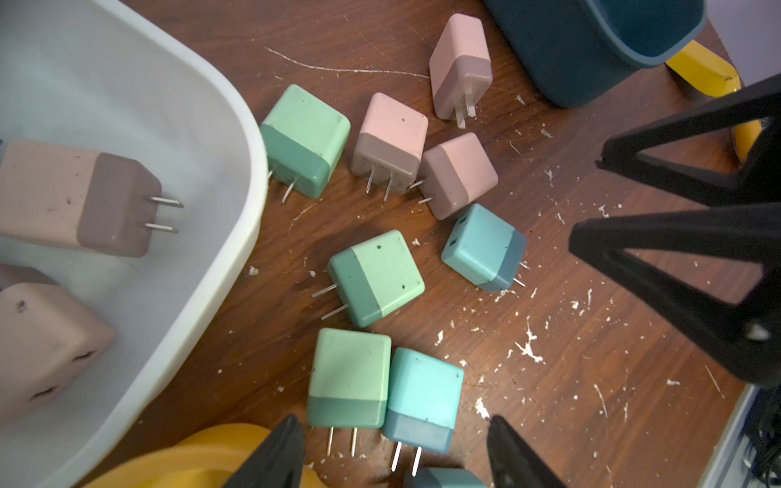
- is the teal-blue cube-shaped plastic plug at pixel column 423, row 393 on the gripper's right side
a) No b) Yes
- b)
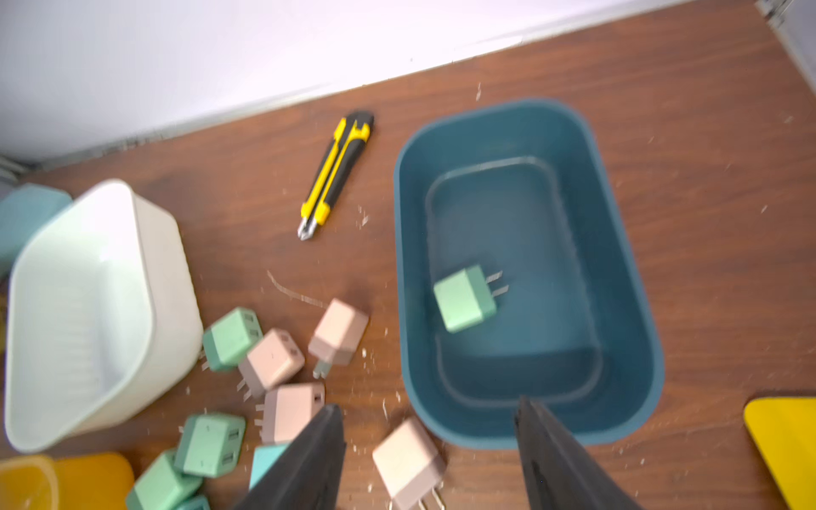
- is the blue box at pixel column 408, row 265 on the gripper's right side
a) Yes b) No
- b)
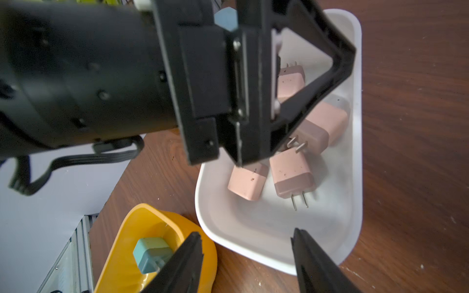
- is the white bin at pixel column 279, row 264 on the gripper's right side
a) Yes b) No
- a)
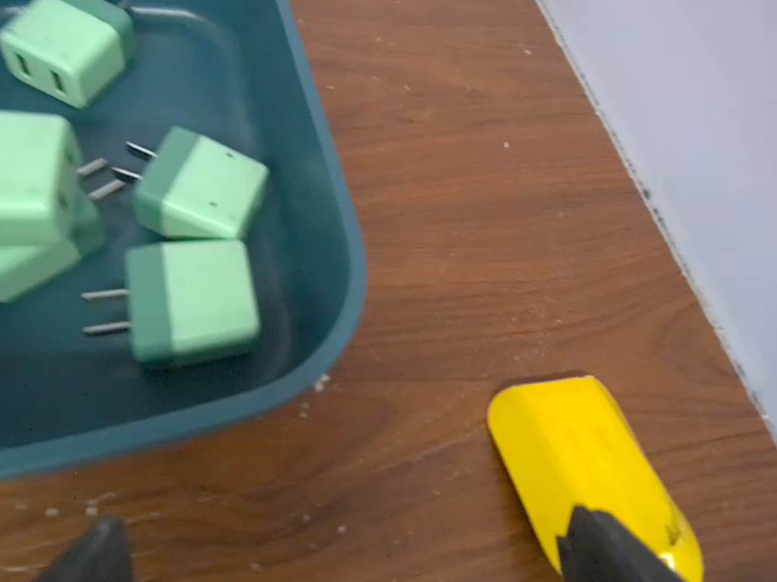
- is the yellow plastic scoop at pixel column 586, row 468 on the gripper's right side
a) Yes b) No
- a)
